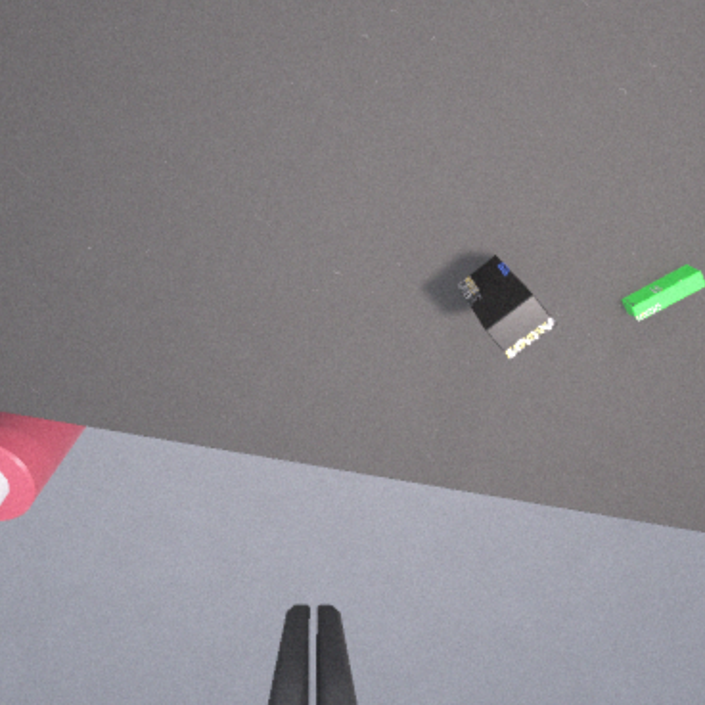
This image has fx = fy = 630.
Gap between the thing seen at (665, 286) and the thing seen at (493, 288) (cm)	8.7 cm
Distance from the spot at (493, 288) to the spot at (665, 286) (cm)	14.6 cm
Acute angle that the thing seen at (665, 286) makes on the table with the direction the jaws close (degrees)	34 deg
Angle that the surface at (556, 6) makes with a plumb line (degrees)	90 deg
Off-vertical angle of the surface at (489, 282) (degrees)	0 deg
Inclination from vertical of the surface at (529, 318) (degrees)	90 deg
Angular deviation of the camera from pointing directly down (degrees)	23 deg
